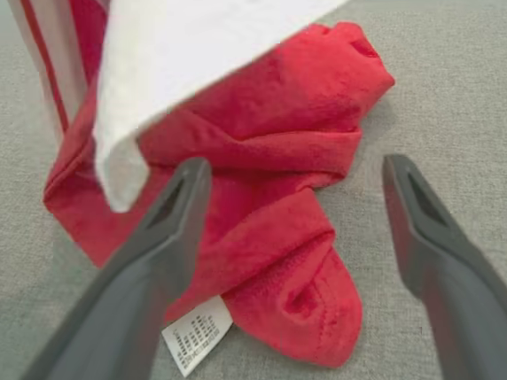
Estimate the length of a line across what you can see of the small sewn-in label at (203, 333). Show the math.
Real size ~ 3.0 cm
Endpoints: (171, 355), (230, 316)
Size in the image = sqrt((230 - 171)**2 + (355 - 316)**2) = 71 px
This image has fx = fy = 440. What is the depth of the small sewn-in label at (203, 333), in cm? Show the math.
Depth = focal length * real size / size in the image = 440 * 3.0 / 71 = 18.6 cm
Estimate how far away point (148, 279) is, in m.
0.07
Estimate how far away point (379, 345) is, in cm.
17.9
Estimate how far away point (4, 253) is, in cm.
24.0
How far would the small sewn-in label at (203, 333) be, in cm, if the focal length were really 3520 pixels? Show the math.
Depth = focal length * real size / size in the image = 3520 * 3.0 / 71 = 148.7 cm
